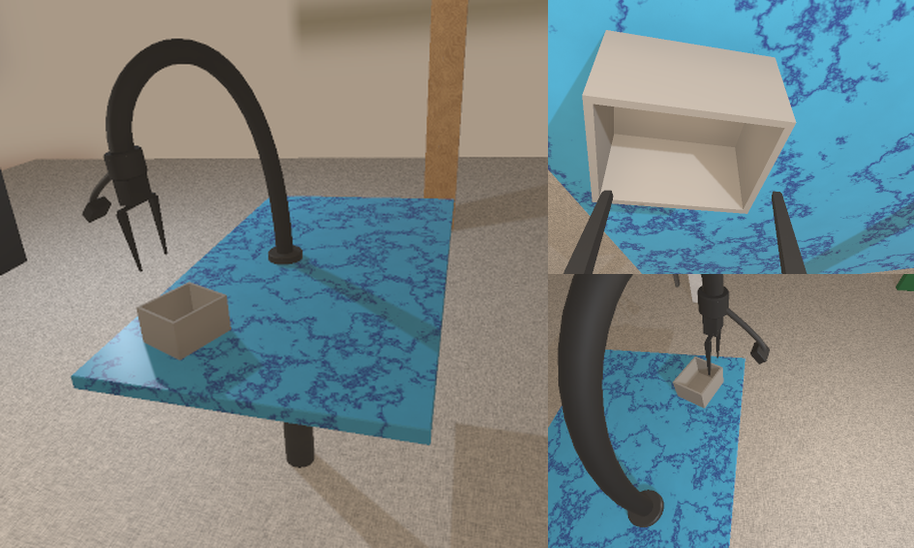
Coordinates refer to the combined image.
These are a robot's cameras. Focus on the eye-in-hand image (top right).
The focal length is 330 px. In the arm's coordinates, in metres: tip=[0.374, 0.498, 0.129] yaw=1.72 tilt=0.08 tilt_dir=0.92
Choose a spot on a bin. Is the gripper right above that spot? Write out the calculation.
Bin: at (683, 143)
Spot straight below the gripper: (691, 33)
Error right in the image ≈ -0.015 m
Error up in the image ≈ -0.115 m
Image right, in the arm's axes = (cos(yaw), sin(yaw)) = (cos(1.72), sin(1.72)) = (-0.149, 0.989)
Image up, in the arm's axes = (-sin(yaw), cos(yaw)) = (-0.989, -0.149)
Move = error right × image right + error up × image up = -0.015 × (-0.149, 0.989) + (-0.115) × (-0.989, -0.149) = (0.116, 0.002) m
New position = tip + move = (0.374, 0.498) + (0.116, 0.002) = (0.490, 0.500) m
Distance to move = √(0.116² + 0.002²) = 0.116 m
Lined up (within 0.02 m)? 0.116 ≥ 0.02, so no
